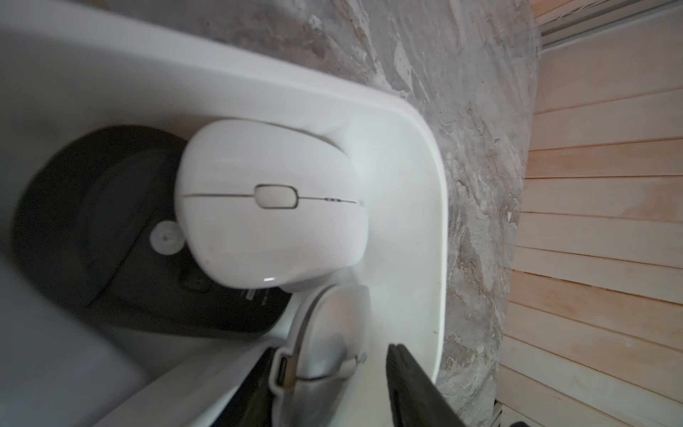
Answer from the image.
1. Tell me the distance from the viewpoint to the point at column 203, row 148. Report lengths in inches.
2.8 in.
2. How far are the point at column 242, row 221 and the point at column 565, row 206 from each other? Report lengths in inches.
24.6 in.
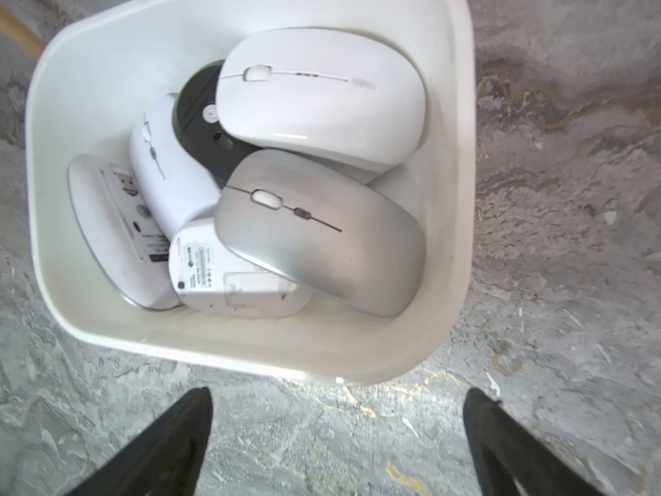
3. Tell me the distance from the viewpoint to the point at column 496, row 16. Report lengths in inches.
5.7 in.
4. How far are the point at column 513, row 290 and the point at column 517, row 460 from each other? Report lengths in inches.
4.0 in.
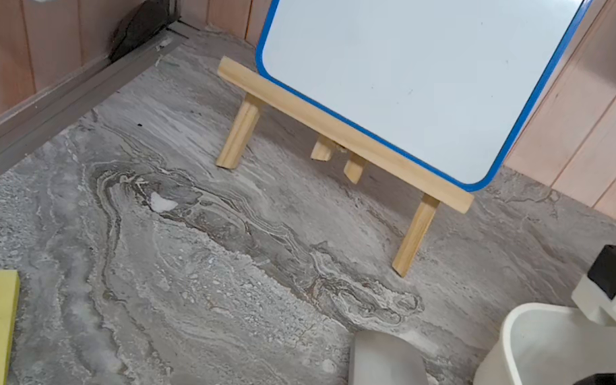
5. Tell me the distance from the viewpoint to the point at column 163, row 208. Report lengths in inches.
14.5 in.
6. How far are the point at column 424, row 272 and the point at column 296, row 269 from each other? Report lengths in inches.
4.6 in.
